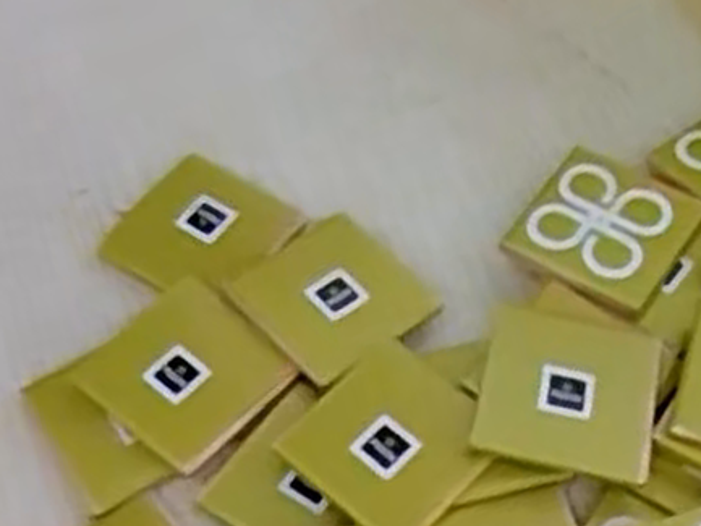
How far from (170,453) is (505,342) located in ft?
0.25

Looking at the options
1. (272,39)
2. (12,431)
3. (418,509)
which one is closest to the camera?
(418,509)

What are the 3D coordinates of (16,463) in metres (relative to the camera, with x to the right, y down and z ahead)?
(-0.071, 0.043, 0.281)

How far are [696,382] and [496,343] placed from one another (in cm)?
4.3

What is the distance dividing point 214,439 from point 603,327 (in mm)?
87

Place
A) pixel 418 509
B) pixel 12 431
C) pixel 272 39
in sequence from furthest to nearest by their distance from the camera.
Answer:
pixel 272 39
pixel 12 431
pixel 418 509

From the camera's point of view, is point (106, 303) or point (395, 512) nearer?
point (395, 512)

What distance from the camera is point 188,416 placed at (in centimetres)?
27.9

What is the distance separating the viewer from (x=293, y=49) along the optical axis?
34.3 cm

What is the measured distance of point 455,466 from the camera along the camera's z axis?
26.2 centimetres

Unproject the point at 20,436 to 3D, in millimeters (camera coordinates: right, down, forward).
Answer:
(-71, 38, 285)

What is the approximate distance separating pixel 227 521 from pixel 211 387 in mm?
30

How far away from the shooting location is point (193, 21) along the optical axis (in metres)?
0.35

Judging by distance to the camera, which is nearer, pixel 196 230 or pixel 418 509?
pixel 418 509

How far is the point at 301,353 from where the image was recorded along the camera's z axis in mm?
285

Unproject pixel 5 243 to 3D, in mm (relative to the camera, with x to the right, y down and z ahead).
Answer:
(-82, -5, 315)

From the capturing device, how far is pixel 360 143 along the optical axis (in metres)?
0.34

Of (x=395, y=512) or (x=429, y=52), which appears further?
(x=429, y=52)

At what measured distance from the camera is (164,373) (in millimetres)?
282

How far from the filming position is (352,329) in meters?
0.29

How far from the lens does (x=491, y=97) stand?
0.34 metres

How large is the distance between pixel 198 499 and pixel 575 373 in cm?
8.3

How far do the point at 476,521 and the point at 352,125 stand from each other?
0.12 metres
